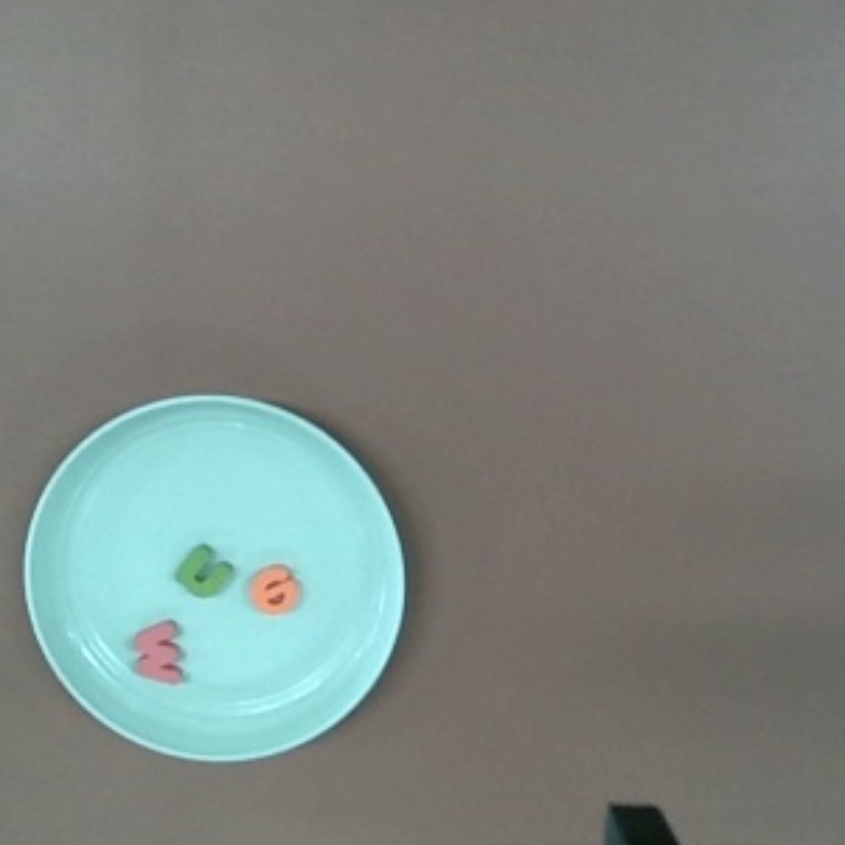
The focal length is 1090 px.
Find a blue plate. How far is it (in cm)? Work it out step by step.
Location: (237, 478)
Edge pixels: (26, 578), (402, 578)
Size in the image = 402 - 26 = 376 px
Actual size ≈ 19.8 cm
Depth = focal length · actual size / size in the image = 1090 · 19.8 / 376 = 57.4 cm
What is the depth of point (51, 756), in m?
0.61
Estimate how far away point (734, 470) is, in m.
0.57
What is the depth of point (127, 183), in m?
0.56
